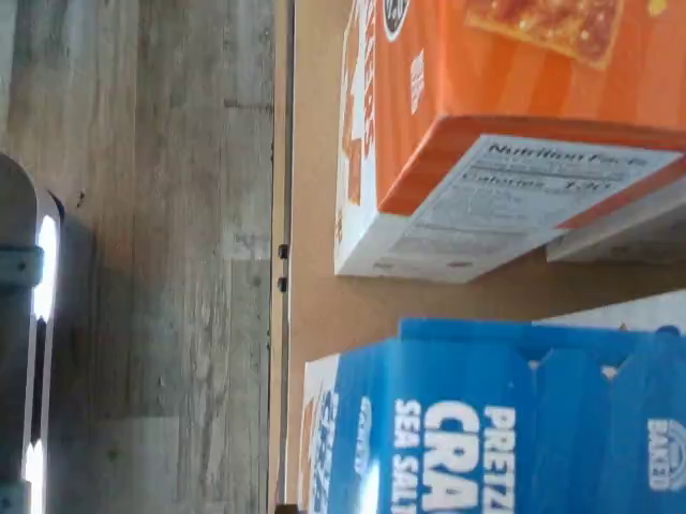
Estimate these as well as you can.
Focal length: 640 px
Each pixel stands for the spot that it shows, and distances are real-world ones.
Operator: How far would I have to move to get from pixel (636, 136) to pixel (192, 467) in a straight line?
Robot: 96.4 cm.
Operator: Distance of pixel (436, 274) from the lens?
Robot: 31.9 cm.
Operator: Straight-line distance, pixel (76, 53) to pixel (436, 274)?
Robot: 98.2 cm.
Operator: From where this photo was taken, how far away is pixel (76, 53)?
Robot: 108.2 cm.
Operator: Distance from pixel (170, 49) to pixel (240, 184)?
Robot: 26.2 cm.
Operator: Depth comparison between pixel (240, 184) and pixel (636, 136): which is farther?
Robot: Pixel (240, 184).
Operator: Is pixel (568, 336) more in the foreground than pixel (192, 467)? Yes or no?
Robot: Yes.
